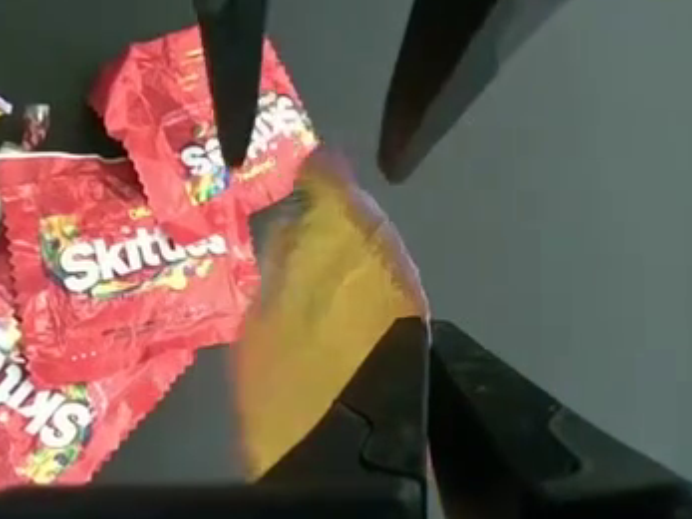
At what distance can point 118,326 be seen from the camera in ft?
0.690

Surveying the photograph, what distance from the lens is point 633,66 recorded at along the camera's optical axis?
1.277ft

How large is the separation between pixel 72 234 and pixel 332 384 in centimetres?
11.3

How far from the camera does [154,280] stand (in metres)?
0.216

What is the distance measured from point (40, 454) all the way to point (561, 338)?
0.784 feet

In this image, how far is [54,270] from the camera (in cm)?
20.2

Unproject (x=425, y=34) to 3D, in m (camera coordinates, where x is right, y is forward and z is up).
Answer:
(0.018, 0.145, 0.051)

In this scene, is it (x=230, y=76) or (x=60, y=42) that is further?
(x=60, y=42)

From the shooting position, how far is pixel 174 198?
22.3cm

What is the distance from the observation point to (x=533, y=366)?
1.033ft

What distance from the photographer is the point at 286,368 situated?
0.153 metres

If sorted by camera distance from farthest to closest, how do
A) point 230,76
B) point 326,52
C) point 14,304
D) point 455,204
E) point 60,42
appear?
point 455,204 → point 326,52 → point 60,42 → point 14,304 → point 230,76

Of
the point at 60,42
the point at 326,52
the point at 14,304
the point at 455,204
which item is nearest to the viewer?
the point at 14,304

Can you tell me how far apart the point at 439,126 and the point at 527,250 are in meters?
0.193

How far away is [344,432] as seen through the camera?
6.8 centimetres

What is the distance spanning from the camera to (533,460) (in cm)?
6.2

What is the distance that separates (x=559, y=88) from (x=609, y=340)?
0.140m

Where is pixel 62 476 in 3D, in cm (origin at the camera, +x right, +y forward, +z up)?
(-8.6, 20.2, -6.6)

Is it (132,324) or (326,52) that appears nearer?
(132,324)

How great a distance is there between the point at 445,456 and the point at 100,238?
15.8cm

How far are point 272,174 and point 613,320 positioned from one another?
0.696 feet

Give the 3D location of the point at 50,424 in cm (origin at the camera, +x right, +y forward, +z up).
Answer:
(-8.9, 20.0, -5.0)

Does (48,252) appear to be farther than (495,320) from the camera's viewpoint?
No
